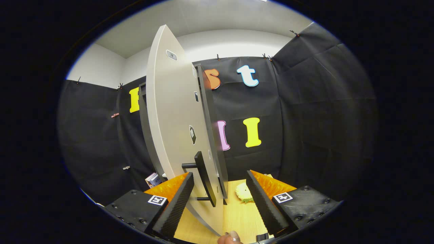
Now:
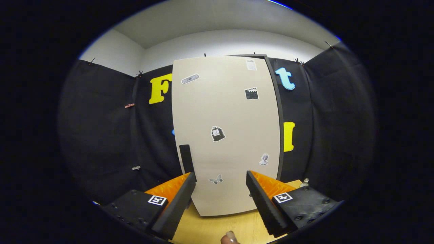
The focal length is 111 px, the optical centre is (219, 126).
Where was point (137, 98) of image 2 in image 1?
[120, 108]
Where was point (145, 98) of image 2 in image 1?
[126, 107]
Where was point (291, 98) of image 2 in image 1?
[255, 94]
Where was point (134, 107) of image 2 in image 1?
[119, 116]
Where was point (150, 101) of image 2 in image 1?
[131, 110]
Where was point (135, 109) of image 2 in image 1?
[119, 118]
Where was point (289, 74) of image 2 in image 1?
[252, 71]
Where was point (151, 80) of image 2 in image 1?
[130, 92]
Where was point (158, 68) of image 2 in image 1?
[135, 79]
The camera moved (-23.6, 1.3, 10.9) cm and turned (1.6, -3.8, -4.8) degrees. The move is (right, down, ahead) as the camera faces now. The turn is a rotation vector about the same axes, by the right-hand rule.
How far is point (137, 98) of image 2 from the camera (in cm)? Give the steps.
Match in image 1: (120, 108)
Lens distortion: too large to triangulate
Depth by eye ≈ 87.7 cm
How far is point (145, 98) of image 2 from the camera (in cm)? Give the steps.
Match in image 1: (126, 107)
Lens distortion: too large to triangulate
Depth by eye ≈ 89.2 cm
